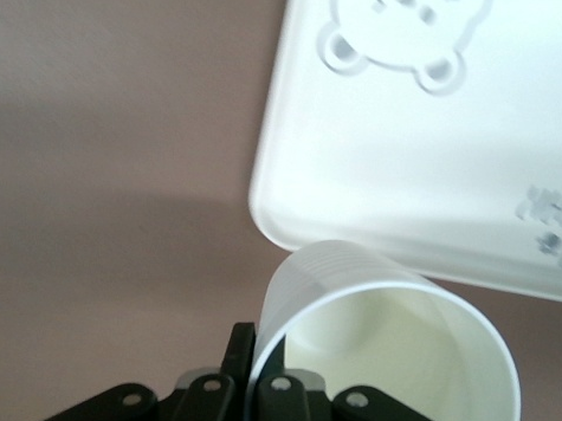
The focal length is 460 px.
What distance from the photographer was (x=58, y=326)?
32.2cm

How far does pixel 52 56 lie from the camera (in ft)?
0.927

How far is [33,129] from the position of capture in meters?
0.292

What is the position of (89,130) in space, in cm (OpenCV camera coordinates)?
(-12.3, -5.1, 29.3)

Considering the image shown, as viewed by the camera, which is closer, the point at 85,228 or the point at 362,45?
the point at 362,45

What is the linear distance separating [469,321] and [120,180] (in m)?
0.232

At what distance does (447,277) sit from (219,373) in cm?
22.7

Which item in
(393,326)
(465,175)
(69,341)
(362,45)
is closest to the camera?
(393,326)

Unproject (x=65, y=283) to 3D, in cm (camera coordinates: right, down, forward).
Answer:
(-14.7, 4.9, 31.5)

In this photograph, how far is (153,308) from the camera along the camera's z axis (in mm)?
320

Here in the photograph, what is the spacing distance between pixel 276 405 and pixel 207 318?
21.9 centimetres

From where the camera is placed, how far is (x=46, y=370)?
1.080 ft

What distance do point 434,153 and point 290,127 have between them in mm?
96

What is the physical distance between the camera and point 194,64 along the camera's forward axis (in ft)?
0.937

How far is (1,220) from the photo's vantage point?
1.000ft

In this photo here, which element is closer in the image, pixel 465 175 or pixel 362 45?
pixel 362 45

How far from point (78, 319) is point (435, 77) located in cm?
29.0

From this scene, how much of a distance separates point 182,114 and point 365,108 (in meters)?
0.117

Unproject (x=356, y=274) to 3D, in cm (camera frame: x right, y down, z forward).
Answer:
(2.4, 2.0, 14.5)

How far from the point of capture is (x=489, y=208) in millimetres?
308

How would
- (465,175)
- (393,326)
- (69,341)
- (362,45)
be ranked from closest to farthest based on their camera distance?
(393,326) → (362,45) → (465,175) → (69,341)

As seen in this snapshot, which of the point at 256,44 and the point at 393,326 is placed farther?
the point at 256,44

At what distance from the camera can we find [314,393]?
0.406ft
